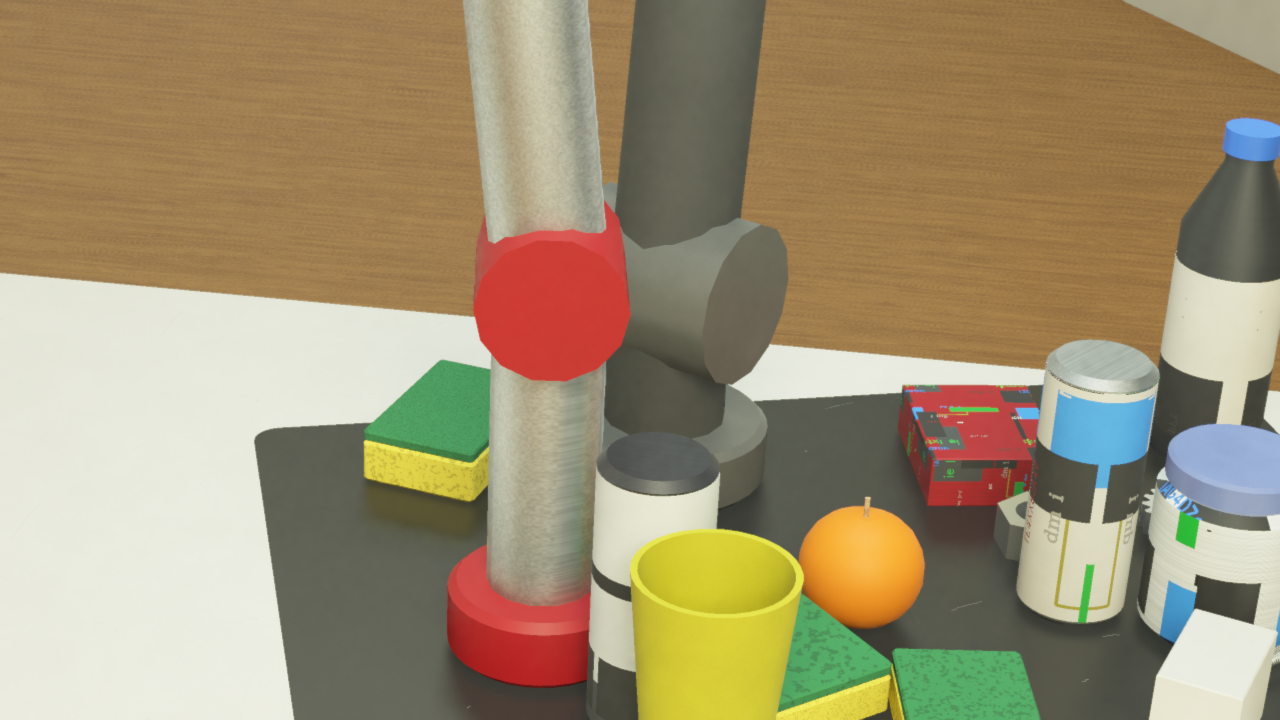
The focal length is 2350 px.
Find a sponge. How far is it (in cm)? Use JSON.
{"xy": [435, 434], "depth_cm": 123.7}
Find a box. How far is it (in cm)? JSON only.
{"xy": [969, 441], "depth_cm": 125.9}
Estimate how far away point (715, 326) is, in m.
1.183
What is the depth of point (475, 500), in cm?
123.6
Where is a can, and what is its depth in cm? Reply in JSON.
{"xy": [1086, 481], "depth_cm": 111.1}
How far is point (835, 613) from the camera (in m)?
1.118
